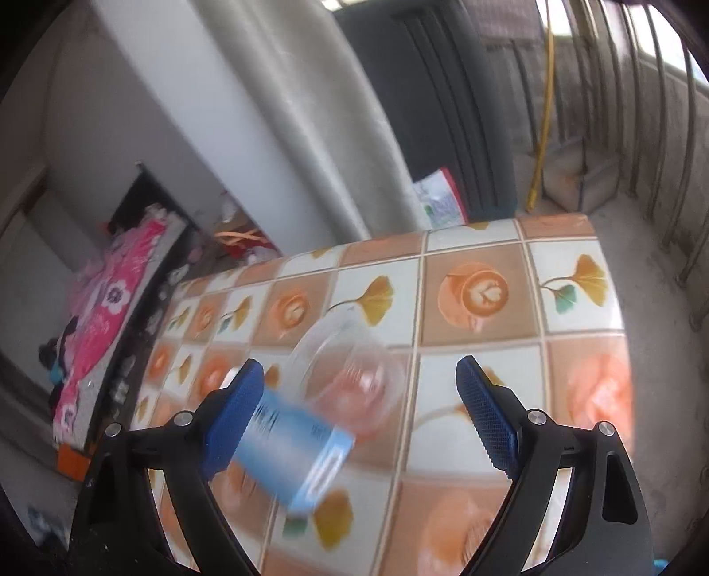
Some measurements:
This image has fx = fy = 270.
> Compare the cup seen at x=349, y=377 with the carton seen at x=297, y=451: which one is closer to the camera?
The carton is the nearer one.
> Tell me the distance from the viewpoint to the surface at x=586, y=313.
Somewhere near 6.4 inches.
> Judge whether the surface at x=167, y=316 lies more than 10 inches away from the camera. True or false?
True.
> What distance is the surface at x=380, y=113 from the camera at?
About 20.7 inches from the camera.
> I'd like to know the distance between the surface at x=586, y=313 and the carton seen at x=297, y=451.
Estimated: 9.7 inches.
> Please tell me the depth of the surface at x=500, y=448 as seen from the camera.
Somewhere near 2.6 inches.
